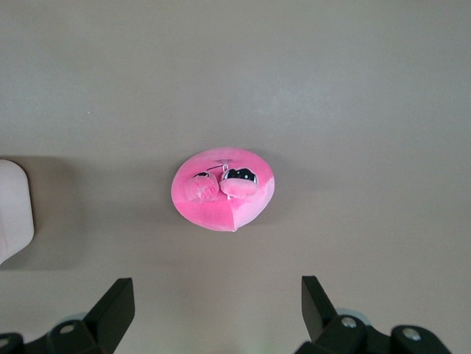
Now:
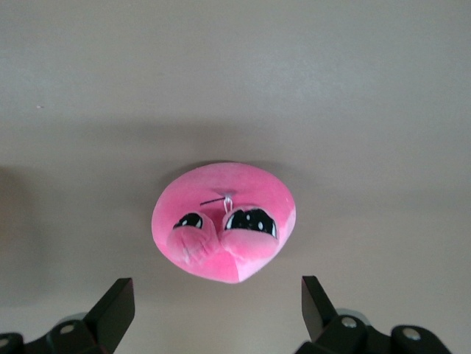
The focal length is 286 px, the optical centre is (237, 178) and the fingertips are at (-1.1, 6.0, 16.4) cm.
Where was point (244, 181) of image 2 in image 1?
[237, 156]
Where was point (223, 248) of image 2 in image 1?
[222, 191]
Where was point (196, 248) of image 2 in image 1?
[205, 187]
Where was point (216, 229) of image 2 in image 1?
[218, 181]
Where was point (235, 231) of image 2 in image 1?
[230, 179]
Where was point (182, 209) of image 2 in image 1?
[194, 173]
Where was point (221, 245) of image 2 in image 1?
[221, 190]
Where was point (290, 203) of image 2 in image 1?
[269, 172]
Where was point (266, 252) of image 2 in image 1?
[249, 191]
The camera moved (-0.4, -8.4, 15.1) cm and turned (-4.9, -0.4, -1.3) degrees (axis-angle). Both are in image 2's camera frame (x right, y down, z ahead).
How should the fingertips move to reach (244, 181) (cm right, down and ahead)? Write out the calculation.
Match in image 1: (237, 156)
Lens distortion: small
Without the rotation = (237, 156) rotated by (4.9, 0.4, 1.3) degrees = (240, 131)
Shift in y = 131 - 181 = -50 px
Pixels from centre = 131 - 178 = -47 px
Depth = (focal length * move down - pixels from centre * move ahead) / shift = (286 * (-8.4) - (-47) * 15.1) / (-50) = (-2402.4 - (-709.7)) / (-50) = -1692.7 / (-50) = 33.9 cm
Right of the camera = (x - centre x) * depth / focal length = (244 - 237) * 33.9 / 286 = 0.8 cm
Down from the camera = (y - centre y) * depth / focal length = (181 - 178) * 33.9 / 286 = 0.4 cm
From the fingertips = (right, down, depth) - fingertips = (0.8, 0.4, 33.9) - (-1.1, 6.0, 16.4) = (1.9, -5.6, 17.5) cm
Would the fingertips close on that exact spot? no
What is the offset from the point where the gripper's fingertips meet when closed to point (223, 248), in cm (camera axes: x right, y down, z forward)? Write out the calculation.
Match in image 1: (222, 191)
Lens distortion: small
Without the rotation = (222, 191) rotated by (4.9, 0.4, 1.3) degrees = (224, 166)
Shift in y = 166 - 248 = -82 px
Pixels from centre = 166 - 178 = -12 px
Depth = (focal length * move down - pixels from centre * move ahead) / shift = (286 * (-8.4) - (-12) * 15.1) / (-82) = (-2402.4 - (-181.2)) / (-82) = -2221.2 / (-82) = 27.1 cm
Right of the camera = (x - centre x) * depth / focal length = (223 - 237) * 27.1 / 286 = -1.3 cm
Down from the camera = (y - centre y) * depth / focal length = (248 - 178) * 27.1 / 286 = 6.6 cm
From the fingertips = (right, down, depth) - fingertips = (-1.3, 6.6, 27.1) - (-1.1, 6.0, 16.4) = (-0.2, 0.6, 10.7) cm
Would the fingertips close on that exact spot? no
